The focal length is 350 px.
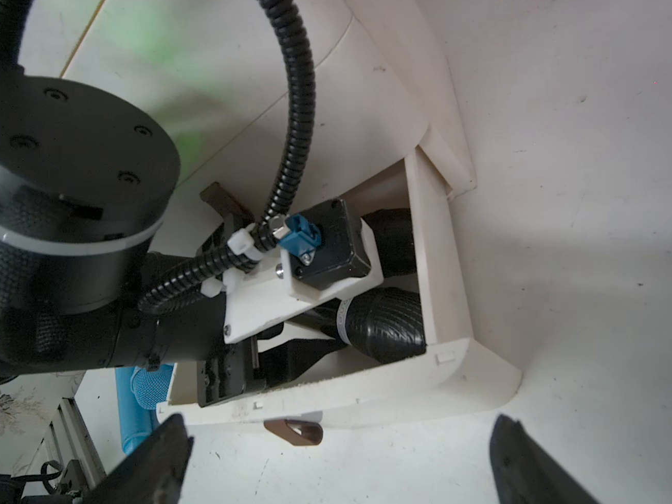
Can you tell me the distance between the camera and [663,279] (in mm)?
174

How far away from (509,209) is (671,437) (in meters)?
0.135

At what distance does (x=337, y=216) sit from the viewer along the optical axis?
165mm

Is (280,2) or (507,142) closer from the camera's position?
(280,2)

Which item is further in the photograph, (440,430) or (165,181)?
(440,430)

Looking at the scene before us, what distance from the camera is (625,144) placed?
8.13 inches

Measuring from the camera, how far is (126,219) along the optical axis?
0.378ft

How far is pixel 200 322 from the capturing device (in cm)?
18.8

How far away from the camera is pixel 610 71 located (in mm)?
229

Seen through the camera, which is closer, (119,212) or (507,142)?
(119,212)

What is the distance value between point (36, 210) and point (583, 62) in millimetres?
323

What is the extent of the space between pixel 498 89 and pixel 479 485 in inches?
10.43

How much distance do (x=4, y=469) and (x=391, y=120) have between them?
2.887ft

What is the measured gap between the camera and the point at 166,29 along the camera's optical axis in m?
0.142

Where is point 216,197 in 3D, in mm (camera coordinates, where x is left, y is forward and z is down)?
(75, 216, -33)

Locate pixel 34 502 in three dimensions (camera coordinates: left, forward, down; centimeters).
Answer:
(36.5, 42.6, 28.2)

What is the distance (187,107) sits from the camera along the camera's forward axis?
17.1 centimetres

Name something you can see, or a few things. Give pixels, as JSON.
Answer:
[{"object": "white drawer", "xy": [445, 263]}]
